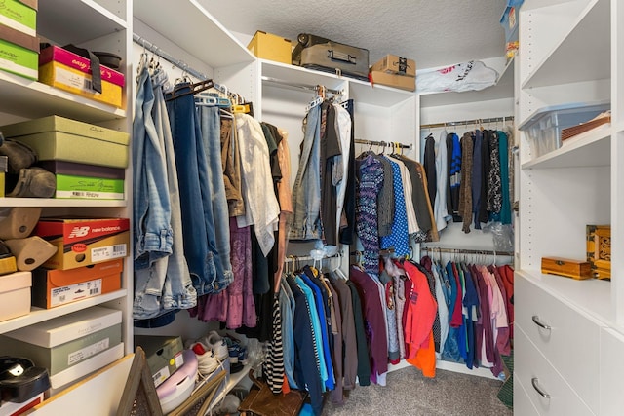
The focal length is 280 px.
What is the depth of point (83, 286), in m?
0.773
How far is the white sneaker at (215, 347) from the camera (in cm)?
145.3
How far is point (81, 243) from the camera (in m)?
0.776
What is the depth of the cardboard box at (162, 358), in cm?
110.4
